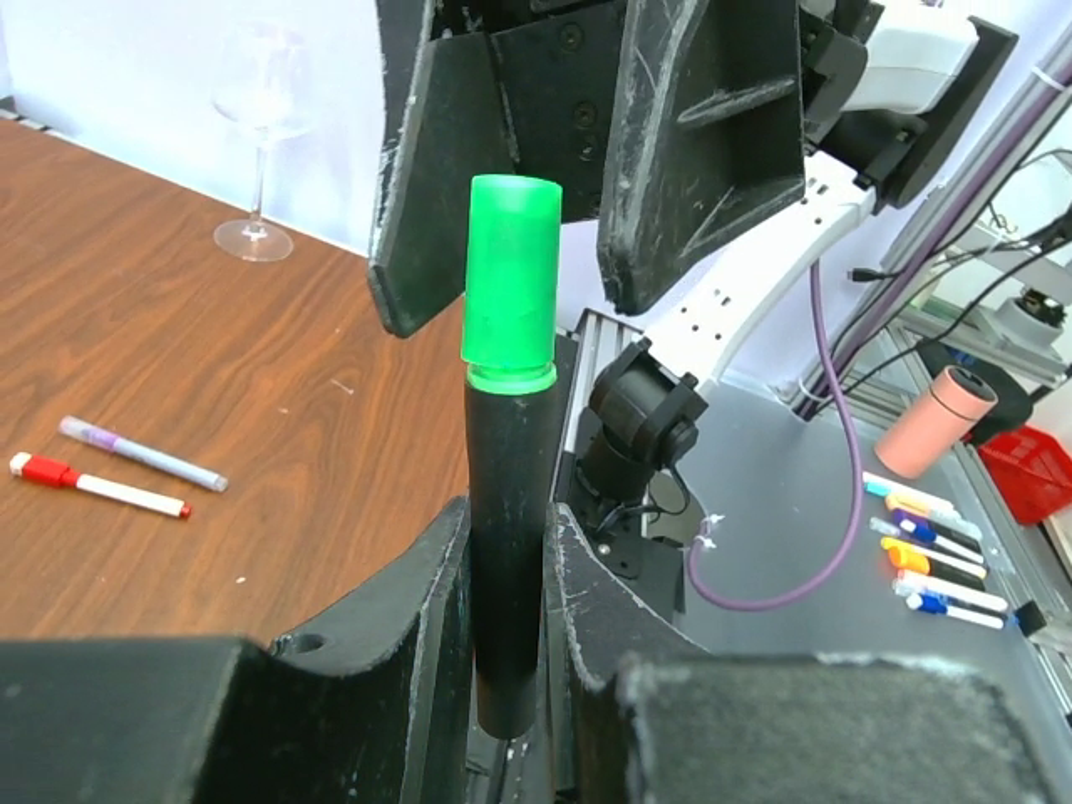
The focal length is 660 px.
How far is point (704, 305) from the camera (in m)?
0.501
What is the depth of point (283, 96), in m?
0.643
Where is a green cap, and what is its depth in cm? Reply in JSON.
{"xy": [515, 210], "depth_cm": 10.4}
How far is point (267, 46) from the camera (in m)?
0.612
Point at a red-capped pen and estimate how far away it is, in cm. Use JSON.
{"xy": [30, 468], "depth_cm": 42.2}
